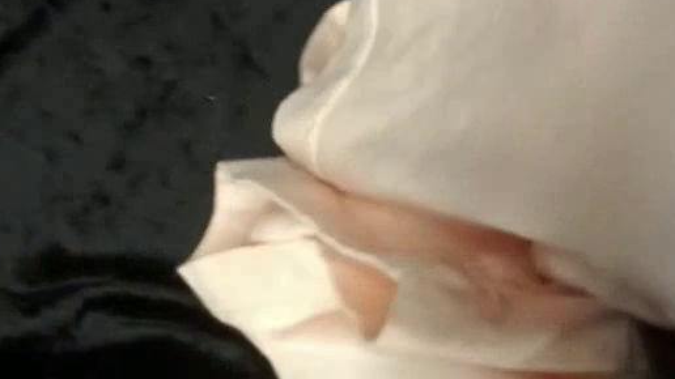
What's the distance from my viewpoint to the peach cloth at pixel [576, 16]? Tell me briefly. 157 mm, roughly.
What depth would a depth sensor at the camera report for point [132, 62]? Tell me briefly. Point [132, 62] sits about 406 mm away.
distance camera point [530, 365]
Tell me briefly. Somewhere near 150 mm.
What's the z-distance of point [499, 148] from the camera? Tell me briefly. 160 mm from the camera.
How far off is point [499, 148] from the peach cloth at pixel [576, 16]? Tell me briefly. Somewhere around 26 mm.
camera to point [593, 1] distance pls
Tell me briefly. The depth is 156 mm.
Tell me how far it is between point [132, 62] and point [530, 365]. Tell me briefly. 289 mm
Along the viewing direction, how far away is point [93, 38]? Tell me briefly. Point [93, 38] sits about 404 mm away.
